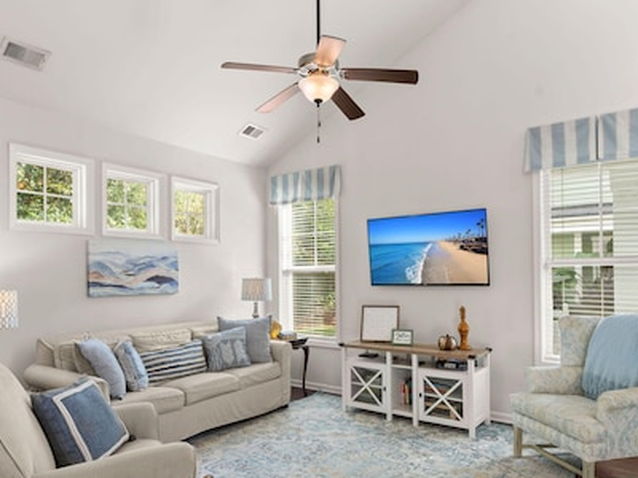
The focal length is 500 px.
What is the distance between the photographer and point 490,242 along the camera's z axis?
452 cm

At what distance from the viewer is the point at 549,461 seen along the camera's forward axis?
3368 millimetres

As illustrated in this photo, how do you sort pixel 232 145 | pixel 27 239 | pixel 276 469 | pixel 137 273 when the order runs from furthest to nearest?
pixel 232 145 > pixel 137 273 > pixel 27 239 > pixel 276 469

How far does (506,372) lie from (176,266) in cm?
328

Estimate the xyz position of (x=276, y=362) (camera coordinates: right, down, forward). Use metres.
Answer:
(-0.41, 1.21, 4.73)

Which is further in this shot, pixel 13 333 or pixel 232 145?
pixel 232 145

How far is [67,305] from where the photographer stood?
4.11 m

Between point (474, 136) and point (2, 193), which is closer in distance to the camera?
point (2, 193)

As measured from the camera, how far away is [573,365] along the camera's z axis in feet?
11.7

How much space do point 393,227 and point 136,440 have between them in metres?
3.26

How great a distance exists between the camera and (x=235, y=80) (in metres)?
4.71

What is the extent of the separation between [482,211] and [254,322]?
239cm

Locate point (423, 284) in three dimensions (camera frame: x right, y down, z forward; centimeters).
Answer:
(101, 45, 486)

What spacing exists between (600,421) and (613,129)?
2.25 m

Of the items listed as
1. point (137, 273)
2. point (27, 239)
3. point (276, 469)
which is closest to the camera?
point (276, 469)

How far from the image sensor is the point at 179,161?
17.0 ft

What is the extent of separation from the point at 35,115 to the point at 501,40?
400 centimetres

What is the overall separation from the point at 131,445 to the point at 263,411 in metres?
2.09

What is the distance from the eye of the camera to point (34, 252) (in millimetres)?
3947

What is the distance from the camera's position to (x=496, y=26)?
4.59 meters

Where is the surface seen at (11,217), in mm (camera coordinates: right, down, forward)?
(-2396, -161, 3830)

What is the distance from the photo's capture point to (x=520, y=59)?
14.6 feet

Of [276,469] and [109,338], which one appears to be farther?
[109,338]
